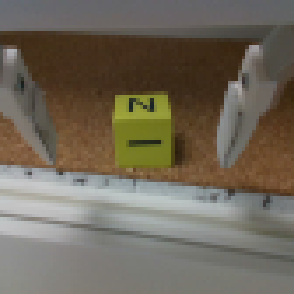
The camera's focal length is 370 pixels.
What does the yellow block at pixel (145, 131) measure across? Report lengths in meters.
0.032 m
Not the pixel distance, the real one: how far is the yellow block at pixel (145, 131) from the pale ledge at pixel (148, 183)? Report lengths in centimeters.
3.2 cm
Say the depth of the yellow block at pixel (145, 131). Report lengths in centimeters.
21.1 cm
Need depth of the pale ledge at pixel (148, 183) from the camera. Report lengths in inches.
8.6 in
